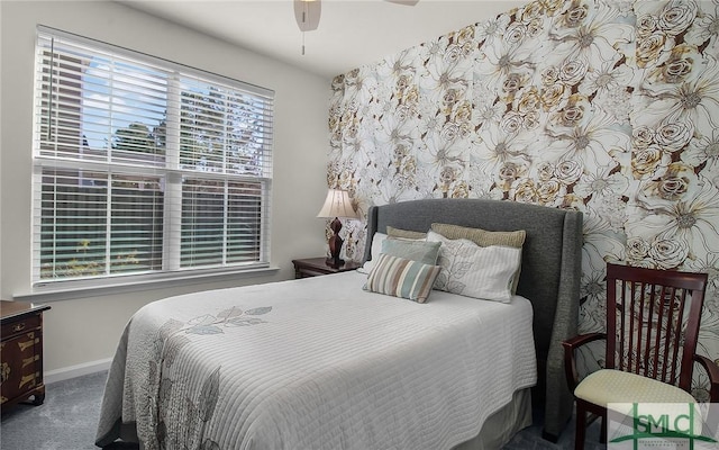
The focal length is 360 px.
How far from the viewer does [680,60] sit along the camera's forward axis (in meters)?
1.93

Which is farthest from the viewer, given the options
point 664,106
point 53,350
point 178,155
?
point 178,155

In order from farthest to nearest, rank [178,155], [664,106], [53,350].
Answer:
1. [178,155]
2. [53,350]
3. [664,106]

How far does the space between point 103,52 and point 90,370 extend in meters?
2.29

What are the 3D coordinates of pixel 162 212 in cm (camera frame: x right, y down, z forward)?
(-161, -11, 292)

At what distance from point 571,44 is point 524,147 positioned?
0.69 m

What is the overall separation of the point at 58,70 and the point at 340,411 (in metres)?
2.84

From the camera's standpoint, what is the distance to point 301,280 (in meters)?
2.55

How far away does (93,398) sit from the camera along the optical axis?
2.25 meters

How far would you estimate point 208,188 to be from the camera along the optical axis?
3.18m

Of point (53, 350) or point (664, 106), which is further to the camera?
point (53, 350)

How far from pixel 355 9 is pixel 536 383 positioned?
107 inches

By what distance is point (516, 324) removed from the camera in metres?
2.01

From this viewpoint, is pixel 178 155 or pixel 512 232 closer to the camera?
pixel 512 232

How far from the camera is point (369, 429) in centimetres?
116

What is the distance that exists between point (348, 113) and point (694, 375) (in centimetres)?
335

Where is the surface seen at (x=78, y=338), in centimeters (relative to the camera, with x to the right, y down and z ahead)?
(-199, 80, 253)

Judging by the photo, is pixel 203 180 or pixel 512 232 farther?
pixel 203 180

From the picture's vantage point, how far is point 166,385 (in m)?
1.38

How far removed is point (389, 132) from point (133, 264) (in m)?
2.45

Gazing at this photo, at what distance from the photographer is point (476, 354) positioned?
5.45ft

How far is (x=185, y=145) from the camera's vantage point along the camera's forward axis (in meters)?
3.01

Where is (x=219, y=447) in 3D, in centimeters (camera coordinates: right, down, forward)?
(-42, 66, 106)
